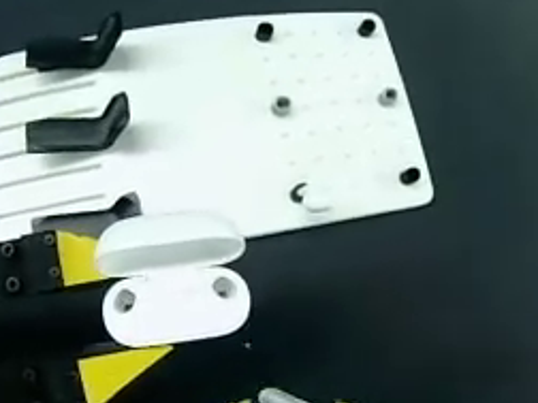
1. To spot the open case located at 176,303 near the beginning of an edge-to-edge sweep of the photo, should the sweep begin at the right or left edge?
Left.
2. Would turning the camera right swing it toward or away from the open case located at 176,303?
Away from.
